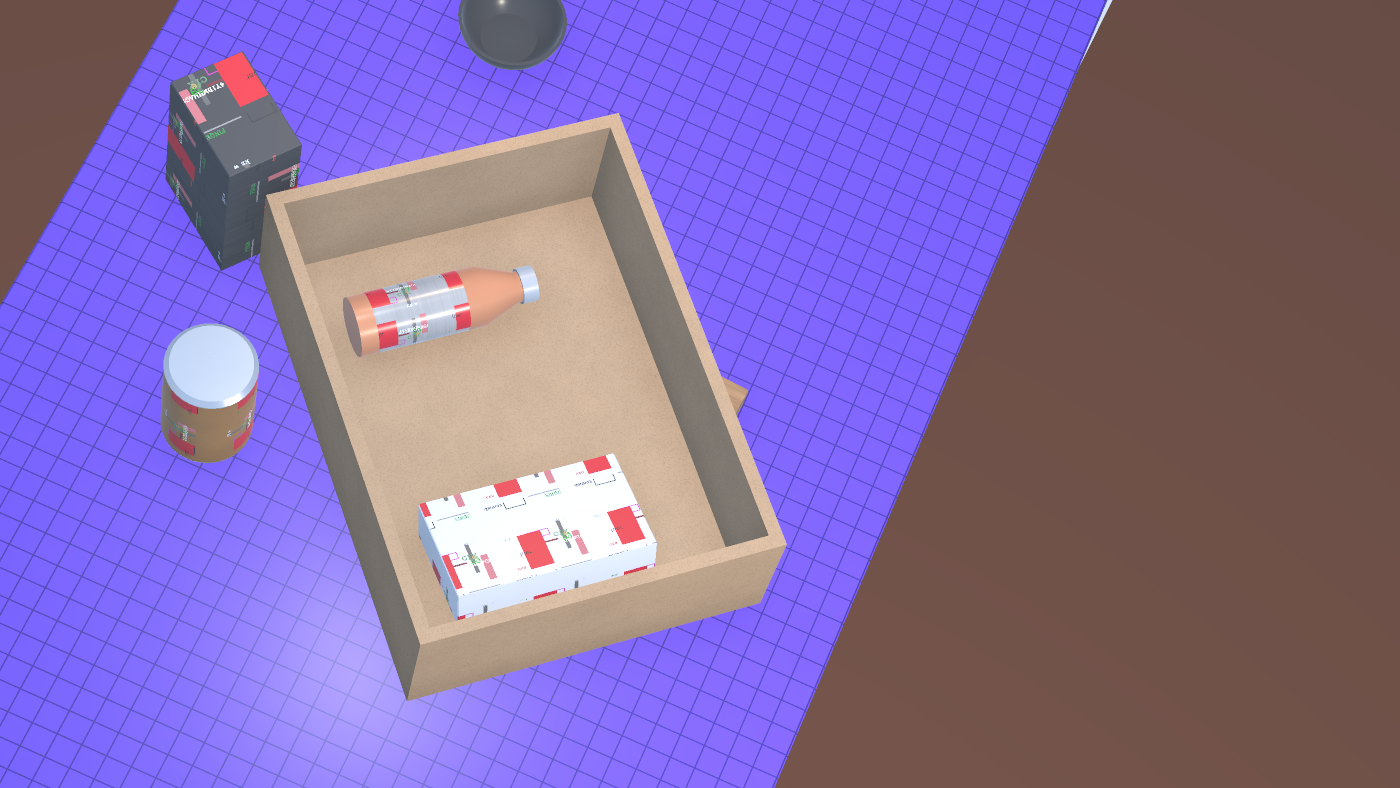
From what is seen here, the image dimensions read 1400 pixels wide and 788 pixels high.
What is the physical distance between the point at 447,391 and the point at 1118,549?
1297mm

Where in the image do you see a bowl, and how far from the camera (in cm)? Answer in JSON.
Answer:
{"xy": [512, 30], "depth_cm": 303.8}

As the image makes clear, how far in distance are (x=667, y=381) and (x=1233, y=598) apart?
1260 millimetres

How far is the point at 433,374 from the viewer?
2.884 metres

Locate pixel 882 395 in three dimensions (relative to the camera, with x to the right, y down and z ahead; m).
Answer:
(0.153, 0.001, 2.946)

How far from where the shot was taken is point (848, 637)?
3.870 metres

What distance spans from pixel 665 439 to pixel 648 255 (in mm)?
153

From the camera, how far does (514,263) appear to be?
9.649 feet

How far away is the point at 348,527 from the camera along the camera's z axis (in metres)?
2.814

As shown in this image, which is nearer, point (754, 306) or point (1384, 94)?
point (754, 306)

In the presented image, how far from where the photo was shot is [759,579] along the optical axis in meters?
2.792

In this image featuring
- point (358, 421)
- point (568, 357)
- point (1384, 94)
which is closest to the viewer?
point (358, 421)

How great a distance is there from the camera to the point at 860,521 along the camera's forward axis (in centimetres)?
289.2

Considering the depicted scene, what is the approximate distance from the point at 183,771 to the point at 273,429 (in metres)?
0.300

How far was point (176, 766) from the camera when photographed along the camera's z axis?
2707mm

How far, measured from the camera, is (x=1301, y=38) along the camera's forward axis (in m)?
4.316

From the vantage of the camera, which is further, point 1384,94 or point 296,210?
point 1384,94

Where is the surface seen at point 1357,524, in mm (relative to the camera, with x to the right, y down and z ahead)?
(754, 150, 4033)
